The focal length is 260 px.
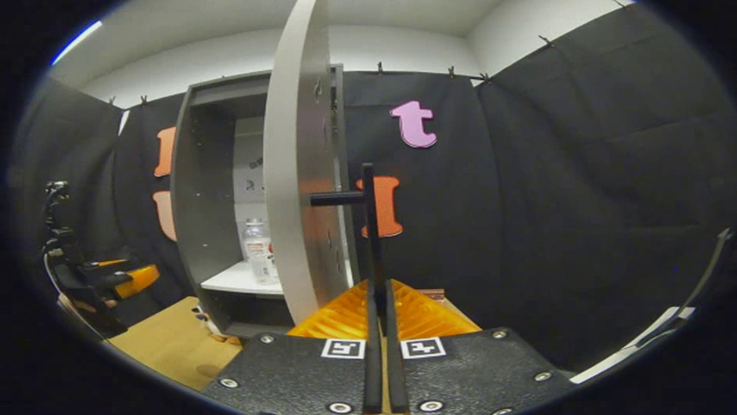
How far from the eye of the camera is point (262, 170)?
344 millimetres

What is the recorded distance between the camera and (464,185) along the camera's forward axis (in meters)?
1.02

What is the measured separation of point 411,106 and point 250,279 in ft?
3.52

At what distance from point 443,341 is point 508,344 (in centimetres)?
2.2

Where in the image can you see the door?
[301, 174]

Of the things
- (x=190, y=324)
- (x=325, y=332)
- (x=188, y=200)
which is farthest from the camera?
(x=190, y=324)

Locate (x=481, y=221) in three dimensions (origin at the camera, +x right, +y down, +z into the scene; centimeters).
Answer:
(49.2, 7.5, 100.8)

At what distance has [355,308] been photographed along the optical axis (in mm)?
109

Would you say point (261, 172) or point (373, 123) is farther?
point (373, 123)

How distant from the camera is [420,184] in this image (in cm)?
100.0

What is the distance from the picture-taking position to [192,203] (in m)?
0.22

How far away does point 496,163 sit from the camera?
41.33 inches

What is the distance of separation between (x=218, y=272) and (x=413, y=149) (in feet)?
3.03

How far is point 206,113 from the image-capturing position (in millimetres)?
242

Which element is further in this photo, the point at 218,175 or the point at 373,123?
the point at 373,123

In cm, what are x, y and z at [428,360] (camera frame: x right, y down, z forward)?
(1.7, 5.2, 5.9)

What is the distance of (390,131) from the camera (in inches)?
40.08

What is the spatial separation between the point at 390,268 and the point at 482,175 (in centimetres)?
61.3

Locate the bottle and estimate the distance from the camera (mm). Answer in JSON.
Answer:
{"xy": [256, 248], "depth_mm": 236}
